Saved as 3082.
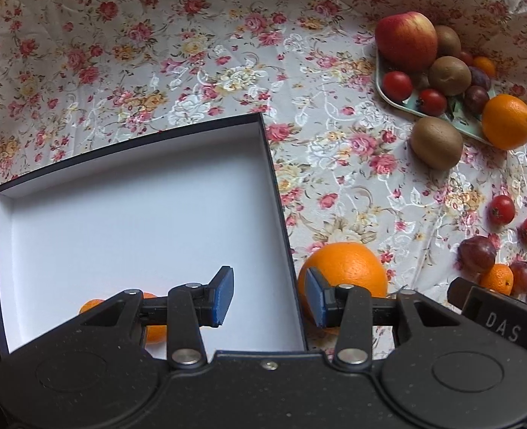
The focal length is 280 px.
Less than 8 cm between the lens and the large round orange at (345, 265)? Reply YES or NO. NO.
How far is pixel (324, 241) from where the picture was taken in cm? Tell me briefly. 23.1 cm or so.
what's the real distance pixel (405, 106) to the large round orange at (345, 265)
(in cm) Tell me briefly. ~20.0 cm
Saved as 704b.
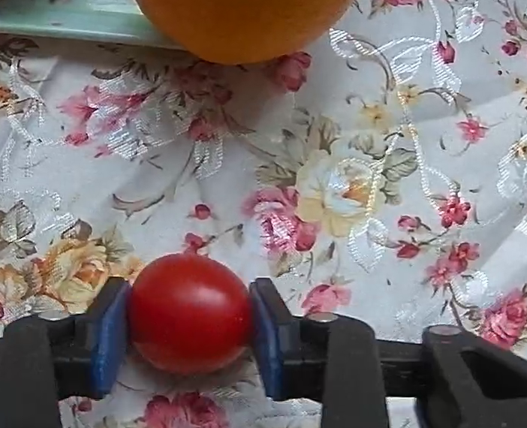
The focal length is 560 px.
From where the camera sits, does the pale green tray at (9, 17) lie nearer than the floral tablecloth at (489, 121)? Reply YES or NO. YES.
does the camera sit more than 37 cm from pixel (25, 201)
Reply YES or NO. NO.
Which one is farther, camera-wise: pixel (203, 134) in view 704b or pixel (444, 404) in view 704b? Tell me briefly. Pixel (203, 134) in view 704b is the more distant one.
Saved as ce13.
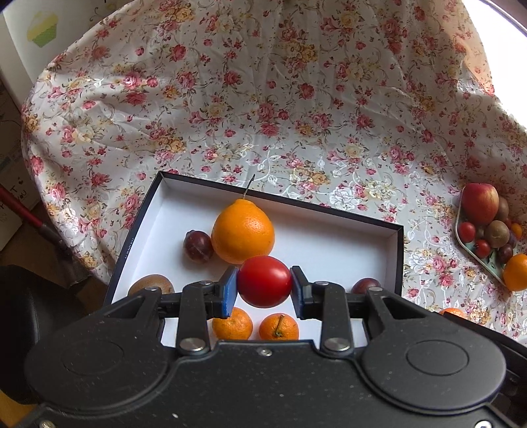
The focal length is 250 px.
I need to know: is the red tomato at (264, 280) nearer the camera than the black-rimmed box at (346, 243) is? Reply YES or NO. YES.
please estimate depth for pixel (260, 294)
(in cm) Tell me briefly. Pixel (260, 294) sits about 13.1 cm away.
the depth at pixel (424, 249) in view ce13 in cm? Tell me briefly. Pixel (424, 249) in view ce13 sits about 29.8 cm away.
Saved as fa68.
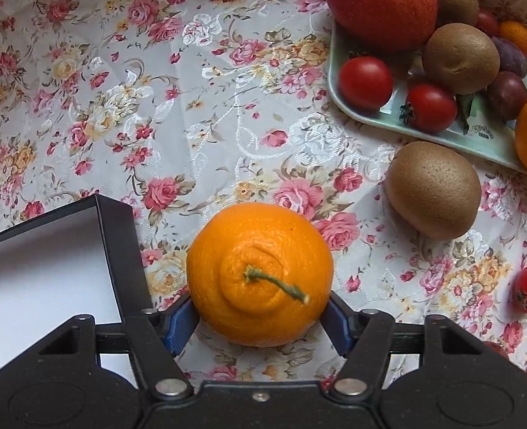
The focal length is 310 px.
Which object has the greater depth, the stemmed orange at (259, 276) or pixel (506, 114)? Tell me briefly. That would be pixel (506, 114).
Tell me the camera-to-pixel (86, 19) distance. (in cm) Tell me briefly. The depth is 18.3 cm.
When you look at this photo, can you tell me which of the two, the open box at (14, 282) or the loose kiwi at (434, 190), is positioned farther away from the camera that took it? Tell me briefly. The open box, I'd say.
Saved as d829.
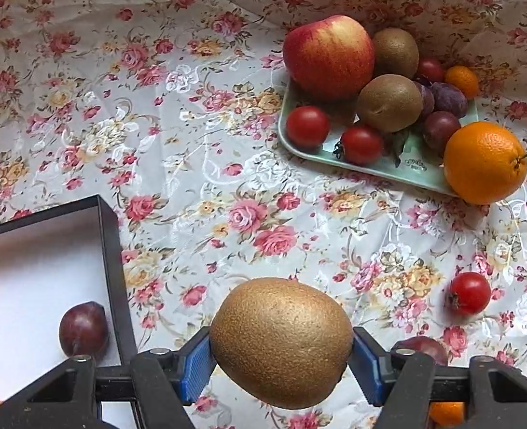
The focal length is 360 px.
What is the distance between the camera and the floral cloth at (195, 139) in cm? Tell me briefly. About 28.4 cm from the camera.
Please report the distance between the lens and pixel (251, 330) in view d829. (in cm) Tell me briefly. The camera is 12.0 cm from pixel (251, 330) in view d829.
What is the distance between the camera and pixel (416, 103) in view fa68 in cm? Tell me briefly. Looks like 15.5 cm.
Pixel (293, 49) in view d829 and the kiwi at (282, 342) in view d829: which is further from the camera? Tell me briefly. Pixel (293, 49) in view d829 is further away.
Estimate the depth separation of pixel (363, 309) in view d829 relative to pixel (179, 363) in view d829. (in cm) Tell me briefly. About 13.4 cm further away.
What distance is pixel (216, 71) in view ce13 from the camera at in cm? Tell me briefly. Approximately 31.7 cm.
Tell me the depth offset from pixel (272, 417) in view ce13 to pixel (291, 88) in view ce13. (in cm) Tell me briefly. Pixel (291, 88) in view ce13 sits 30.3 cm further back.
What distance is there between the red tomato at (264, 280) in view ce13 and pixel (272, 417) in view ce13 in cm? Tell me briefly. Somewhere around 9.3 cm.
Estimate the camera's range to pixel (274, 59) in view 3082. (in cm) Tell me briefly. Depth: 28.0 cm.
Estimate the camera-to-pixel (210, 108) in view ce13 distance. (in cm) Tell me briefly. 35.3 cm, roughly.
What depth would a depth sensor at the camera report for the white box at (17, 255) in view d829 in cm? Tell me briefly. I'd say 23.7 cm.
